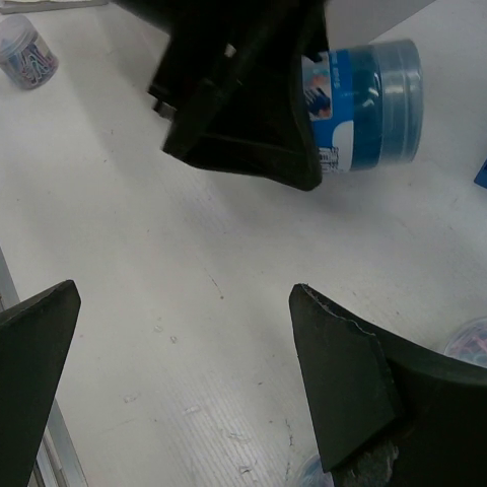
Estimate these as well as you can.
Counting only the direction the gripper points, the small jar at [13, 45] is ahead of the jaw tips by 14 in.
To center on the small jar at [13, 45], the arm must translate left.
